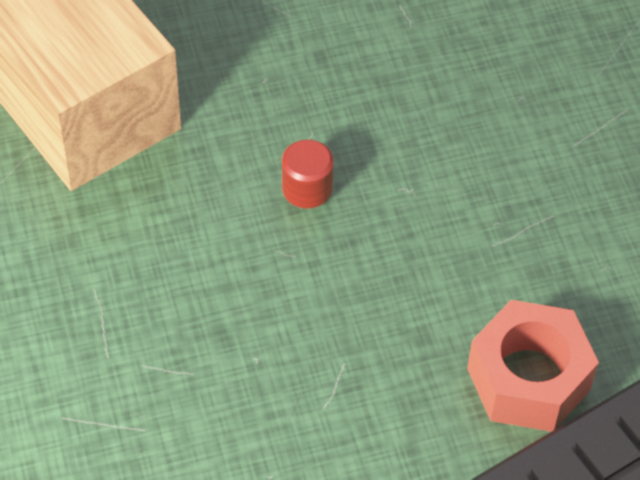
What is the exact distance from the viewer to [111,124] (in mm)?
706

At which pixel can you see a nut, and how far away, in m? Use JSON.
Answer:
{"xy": [541, 337], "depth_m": 0.677}

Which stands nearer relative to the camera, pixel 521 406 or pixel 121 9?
pixel 521 406

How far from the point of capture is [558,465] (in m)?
0.64

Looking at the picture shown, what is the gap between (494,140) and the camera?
73.7 centimetres

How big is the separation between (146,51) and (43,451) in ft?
0.49

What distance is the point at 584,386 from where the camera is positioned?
0.67m

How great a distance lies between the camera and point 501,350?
0.68m

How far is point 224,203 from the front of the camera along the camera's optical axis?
71.9cm

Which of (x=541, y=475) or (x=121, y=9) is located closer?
(x=541, y=475)

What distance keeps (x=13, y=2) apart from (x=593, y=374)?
0.833 feet

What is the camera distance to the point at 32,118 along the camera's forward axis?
71.4 centimetres

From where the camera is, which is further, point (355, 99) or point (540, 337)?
point (355, 99)

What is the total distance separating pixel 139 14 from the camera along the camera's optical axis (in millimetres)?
706

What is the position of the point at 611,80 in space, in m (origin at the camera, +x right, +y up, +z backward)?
(0.116, 0.063, -0.754)

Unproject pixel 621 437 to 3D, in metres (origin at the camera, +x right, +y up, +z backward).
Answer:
(0.103, -0.068, -0.649)

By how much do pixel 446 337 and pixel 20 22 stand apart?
196 millimetres

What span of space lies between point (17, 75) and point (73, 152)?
0.04 metres
